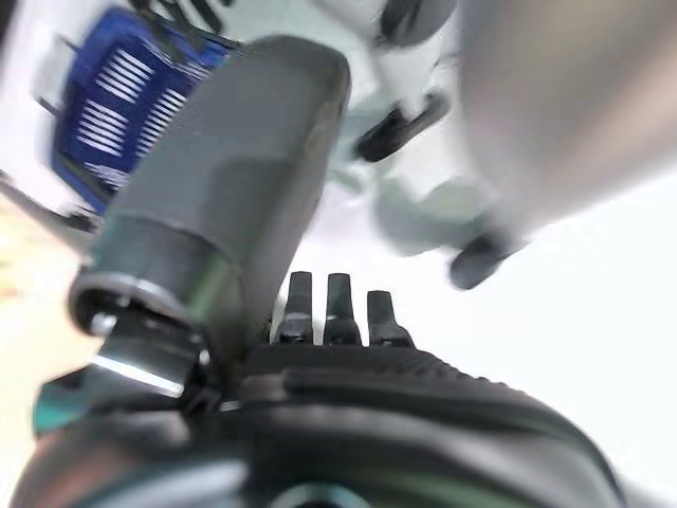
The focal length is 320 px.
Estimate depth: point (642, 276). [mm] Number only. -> 427
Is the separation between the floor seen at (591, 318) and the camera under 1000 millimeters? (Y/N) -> Y.
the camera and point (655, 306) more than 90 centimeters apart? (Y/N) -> N.
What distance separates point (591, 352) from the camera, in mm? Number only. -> 436
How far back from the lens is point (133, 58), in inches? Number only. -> 24.2
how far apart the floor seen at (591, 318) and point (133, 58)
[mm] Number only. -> 869
